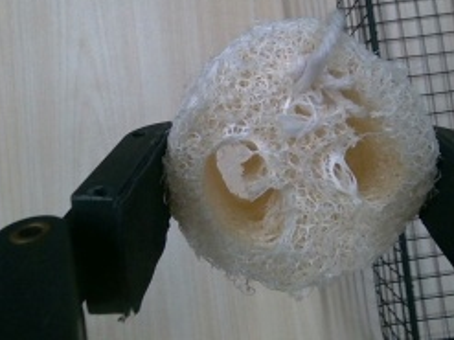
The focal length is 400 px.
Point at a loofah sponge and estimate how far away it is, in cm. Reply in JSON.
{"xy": [302, 155], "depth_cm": 7.3}
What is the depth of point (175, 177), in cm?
7.7
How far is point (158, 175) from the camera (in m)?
0.08
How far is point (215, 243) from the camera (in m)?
0.08
